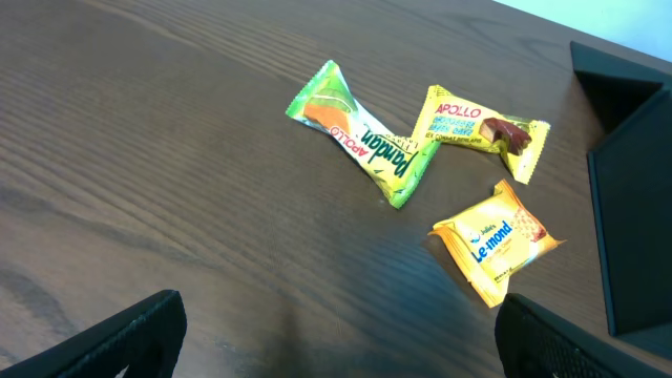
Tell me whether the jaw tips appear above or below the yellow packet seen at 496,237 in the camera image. below
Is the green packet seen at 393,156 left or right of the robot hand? right
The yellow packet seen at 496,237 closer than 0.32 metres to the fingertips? yep
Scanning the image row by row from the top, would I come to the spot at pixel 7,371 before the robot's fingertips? nope
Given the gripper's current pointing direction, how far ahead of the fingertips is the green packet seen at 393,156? ~0.155 metres
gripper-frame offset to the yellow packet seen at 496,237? right: 0.101 metres; down: 0.052 metres; forward: 0.112 metres
